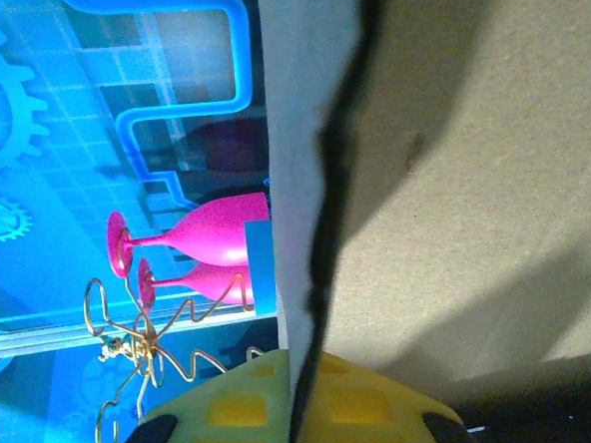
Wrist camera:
Need the closer of point (210, 95) and point (62, 378) to the camera. Reply in plain English.
Looking at point (210, 95) and point (62, 378), what sits nearer the lens is point (210, 95).
In this photo, does point (94, 273) lie less than 500mm from the point the shot was taken from? Reply YES or NO.
NO
Tell me the distance from the viewpoint to point (339, 437). Reply in plain English.
In camera coordinates, point (339, 437) has a depth of 58mm.
Find out if point (52, 290) is farther than 520mm from the camera
Reply YES or NO.
YES
Estimate the camera's range to point (156, 214). Reply in plain English.
From the viewpoint of this photo, point (156, 214) is 565mm away.
